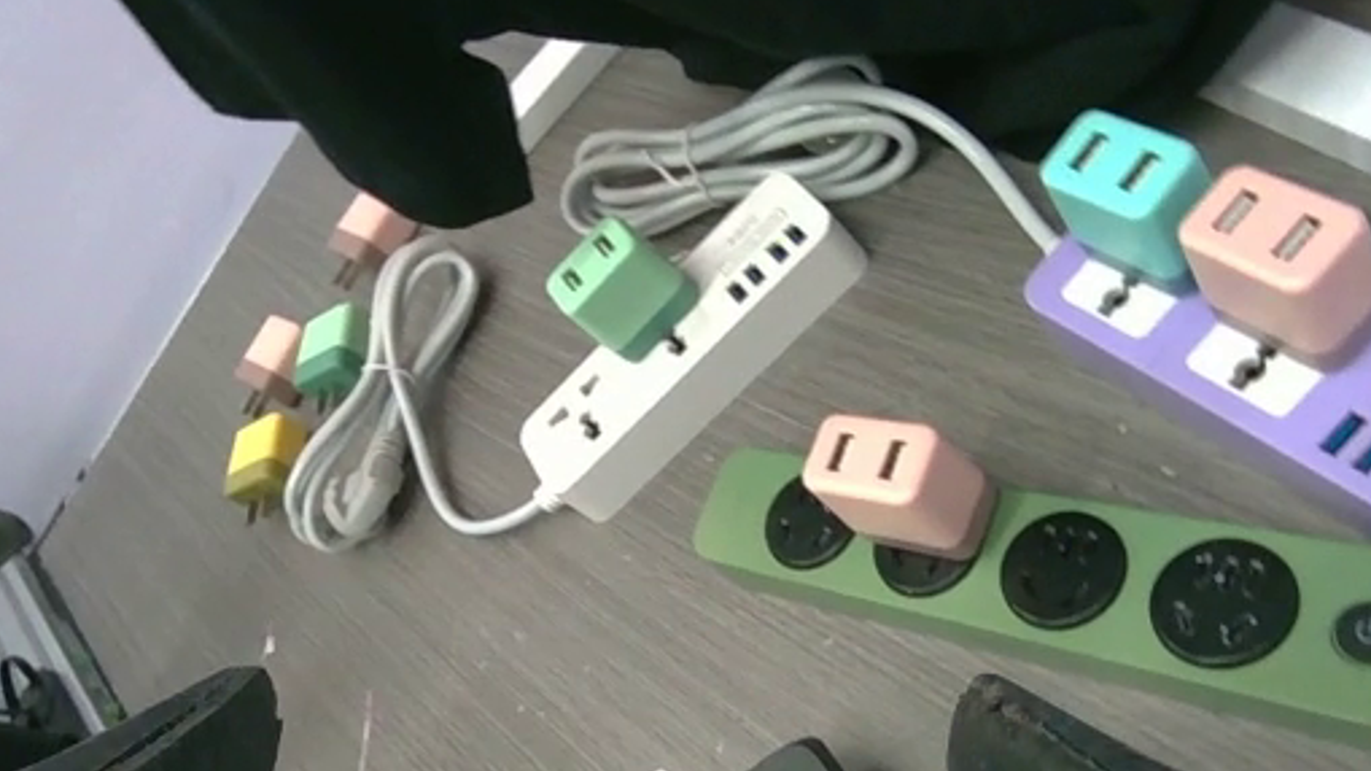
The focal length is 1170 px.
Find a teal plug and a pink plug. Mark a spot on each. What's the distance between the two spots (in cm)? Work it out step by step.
Teal plug: pixel (1124, 181), depth ≈ 31.8 cm
Pink plug: pixel (892, 481), depth ≈ 32.7 cm
Gap in the image plane ≈ 10.3 cm
Depth gap = 32.7 - 31.8 = 0.9 cm
Distance = sqrt(gap in the image plane^2 + depth gap^2) = sqrt(10.3^2 + 0.9^2) = 10.3 cm
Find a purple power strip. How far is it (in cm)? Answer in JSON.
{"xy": [1331, 376], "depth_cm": 30.9}
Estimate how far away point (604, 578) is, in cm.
48.9
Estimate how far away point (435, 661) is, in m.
0.535
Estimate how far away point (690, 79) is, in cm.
56.6
